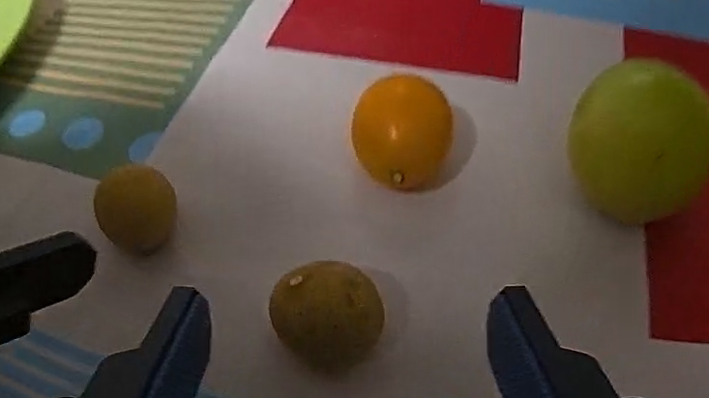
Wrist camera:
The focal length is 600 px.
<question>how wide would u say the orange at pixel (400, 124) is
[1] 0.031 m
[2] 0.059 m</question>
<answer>[1]</answer>
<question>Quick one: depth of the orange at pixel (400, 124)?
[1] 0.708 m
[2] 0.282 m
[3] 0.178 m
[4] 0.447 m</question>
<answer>[3]</answer>
